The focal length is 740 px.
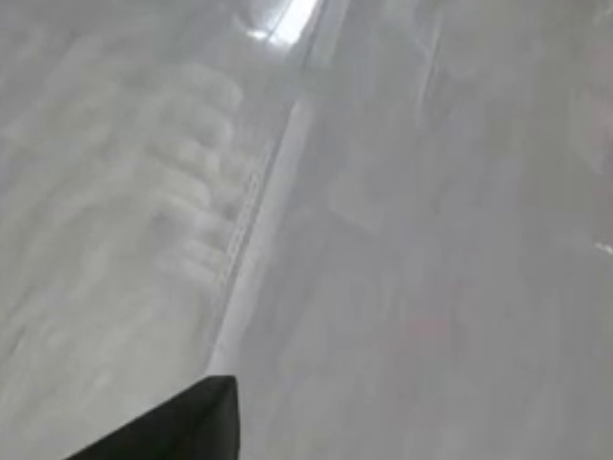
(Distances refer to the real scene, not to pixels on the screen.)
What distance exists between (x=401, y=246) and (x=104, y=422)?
0.108 meters

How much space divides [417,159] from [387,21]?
5.7 centimetres

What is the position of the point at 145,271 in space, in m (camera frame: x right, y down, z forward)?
(-0.039, 0.011, 0.187)

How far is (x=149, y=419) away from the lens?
8.8 centimetres

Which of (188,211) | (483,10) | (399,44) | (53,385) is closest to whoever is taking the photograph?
(53,385)

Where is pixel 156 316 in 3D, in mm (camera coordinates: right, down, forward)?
(-36, 22, 183)

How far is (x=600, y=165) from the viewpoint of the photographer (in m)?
0.310

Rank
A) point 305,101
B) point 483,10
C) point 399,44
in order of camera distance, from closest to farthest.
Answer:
point 305,101, point 399,44, point 483,10

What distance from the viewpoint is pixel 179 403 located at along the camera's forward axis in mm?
94

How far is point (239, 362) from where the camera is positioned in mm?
189

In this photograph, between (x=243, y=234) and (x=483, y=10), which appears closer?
(x=243, y=234)

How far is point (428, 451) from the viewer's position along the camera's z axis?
205 mm

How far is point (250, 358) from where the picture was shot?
191 mm

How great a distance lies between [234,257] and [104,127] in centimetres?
4.7

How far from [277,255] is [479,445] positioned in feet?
0.273

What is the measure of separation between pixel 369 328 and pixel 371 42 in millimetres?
109

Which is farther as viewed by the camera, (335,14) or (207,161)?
(335,14)

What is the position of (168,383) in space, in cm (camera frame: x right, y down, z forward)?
(-3.3, 3.7, 17.7)

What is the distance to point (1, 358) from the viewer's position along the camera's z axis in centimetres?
16.2

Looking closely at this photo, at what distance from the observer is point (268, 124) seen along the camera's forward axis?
228 millimetres

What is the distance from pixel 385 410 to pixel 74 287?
8.9 cm

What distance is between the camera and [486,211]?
26.1 centimetres

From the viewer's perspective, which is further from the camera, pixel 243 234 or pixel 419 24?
pixel 419 24
